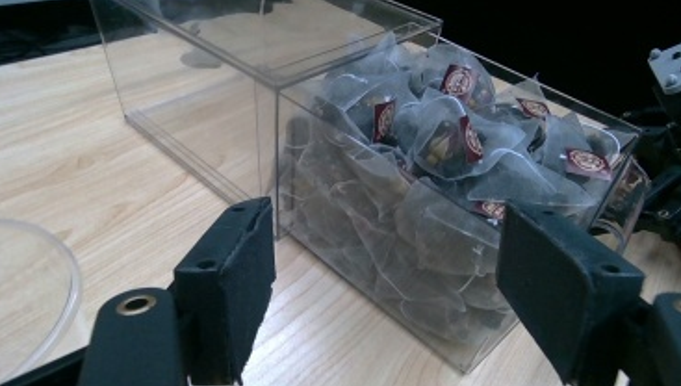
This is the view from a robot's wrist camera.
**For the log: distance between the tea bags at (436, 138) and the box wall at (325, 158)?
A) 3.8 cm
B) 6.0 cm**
B)

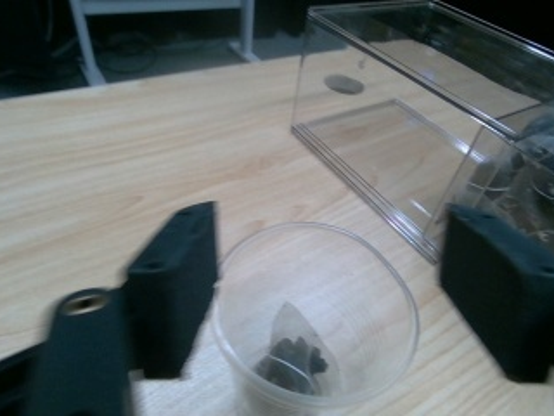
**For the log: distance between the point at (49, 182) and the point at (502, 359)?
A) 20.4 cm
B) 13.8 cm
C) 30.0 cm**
C)

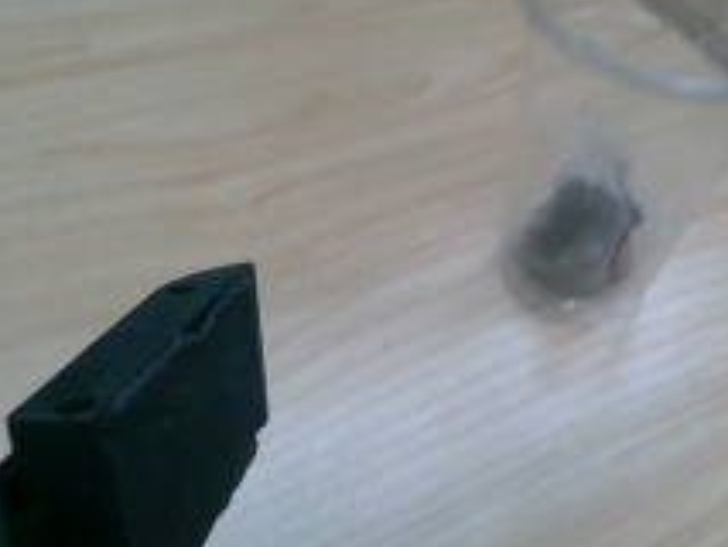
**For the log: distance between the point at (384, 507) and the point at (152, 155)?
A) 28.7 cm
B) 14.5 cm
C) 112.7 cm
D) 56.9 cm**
B)

